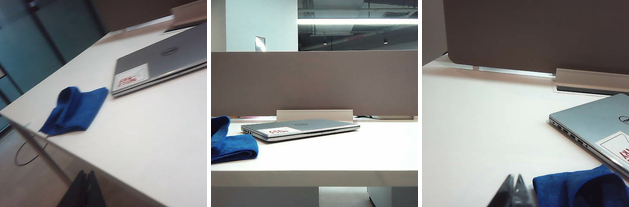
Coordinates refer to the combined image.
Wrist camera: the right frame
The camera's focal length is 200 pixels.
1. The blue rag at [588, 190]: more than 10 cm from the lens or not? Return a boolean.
true
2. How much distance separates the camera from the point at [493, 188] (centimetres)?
29.4 cm
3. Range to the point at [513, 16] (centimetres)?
67.5 cm
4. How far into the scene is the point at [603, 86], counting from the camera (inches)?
29.5 in
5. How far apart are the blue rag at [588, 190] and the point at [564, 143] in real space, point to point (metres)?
0.149 m
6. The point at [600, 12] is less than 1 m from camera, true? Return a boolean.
true
